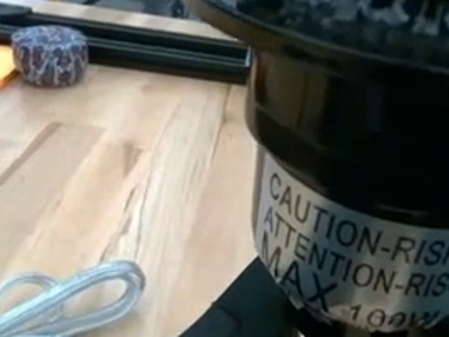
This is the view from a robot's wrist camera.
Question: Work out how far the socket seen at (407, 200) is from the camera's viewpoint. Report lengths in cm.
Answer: 5.7 cm

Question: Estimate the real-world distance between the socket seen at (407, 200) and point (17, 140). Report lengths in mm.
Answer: 329 mm

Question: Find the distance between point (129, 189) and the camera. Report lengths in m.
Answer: 0.323 m

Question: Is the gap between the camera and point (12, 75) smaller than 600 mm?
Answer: yep

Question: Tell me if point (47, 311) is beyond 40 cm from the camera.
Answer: nope

